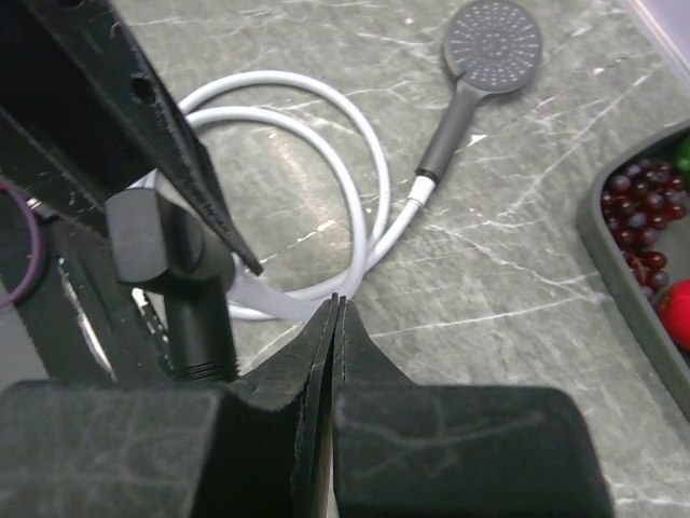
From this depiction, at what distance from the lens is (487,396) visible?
3.3 centimetres

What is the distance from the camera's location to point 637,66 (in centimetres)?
54.9

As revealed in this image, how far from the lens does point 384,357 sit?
0.307ft

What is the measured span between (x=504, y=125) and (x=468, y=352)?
278 mm

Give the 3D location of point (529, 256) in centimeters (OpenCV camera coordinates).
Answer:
(20.5, -0.1, 49.0)

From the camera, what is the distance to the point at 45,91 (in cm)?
14.8

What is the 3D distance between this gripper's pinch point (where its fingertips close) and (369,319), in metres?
0.319

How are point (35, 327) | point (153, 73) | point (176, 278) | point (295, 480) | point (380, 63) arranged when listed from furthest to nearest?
point (380, 63) → point (35, 327) → point (153, 73) → point (176, 278) → point (295, 480)

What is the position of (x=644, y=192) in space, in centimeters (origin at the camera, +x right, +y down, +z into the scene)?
(31.8, -7.0, 45.8)

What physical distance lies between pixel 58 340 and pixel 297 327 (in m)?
0.245

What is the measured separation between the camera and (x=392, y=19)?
0.536m

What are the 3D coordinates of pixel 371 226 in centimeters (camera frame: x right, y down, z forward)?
(2.1, -3.5, 48.4)

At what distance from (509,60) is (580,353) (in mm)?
351

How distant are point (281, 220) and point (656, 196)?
41.0cm

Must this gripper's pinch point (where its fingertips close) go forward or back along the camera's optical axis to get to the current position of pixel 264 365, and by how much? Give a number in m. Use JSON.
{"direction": "back", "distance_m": 0.061}

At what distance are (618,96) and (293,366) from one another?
61.7 cm

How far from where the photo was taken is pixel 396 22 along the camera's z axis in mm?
536

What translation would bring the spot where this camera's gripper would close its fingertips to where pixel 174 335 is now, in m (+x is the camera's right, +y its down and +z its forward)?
(-0.048, 0.005, -0.022)

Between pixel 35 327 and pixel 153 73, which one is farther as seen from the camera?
pixel 35 327

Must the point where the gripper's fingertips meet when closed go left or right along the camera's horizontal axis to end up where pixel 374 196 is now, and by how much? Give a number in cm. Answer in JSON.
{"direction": "right", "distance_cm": 3.0}

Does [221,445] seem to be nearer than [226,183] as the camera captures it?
Yes

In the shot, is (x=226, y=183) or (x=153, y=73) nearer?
(x=153, y=73)

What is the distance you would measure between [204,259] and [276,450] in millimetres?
79

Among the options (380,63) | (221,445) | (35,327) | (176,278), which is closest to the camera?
(221,445)

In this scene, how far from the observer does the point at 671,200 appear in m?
0.463

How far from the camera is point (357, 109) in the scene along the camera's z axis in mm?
503

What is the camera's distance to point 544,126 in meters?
0.523
